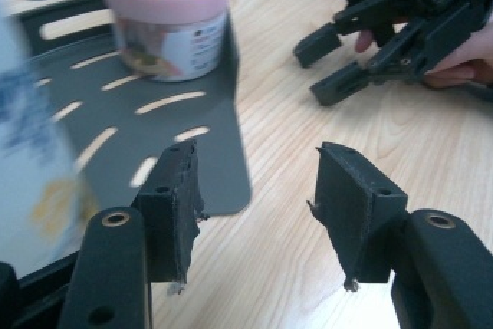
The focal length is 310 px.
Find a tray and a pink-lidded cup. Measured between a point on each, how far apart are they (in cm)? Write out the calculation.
Tray: at (135, 134), depth ≈ 21.8 cm
Pink-lidded cup: at (170, 16), depth ≈ 21.2 cm
Gap across the image ≈ 8.4 cm
Depth gap = 21.8 − 21.2 = 0.6 cm
Total distance = √(gap across the image² + depth gap²) = √(8.4² + 0.6²) = 8.4 cm
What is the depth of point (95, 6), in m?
0.27
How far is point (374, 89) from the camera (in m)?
0.28
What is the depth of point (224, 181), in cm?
19.8
